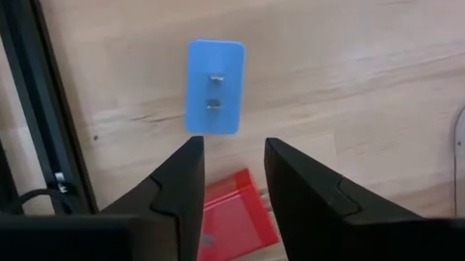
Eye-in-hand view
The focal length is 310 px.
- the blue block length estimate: 4.8 cm.
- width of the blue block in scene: 2.9 cm.
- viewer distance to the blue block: 15.8 cm.
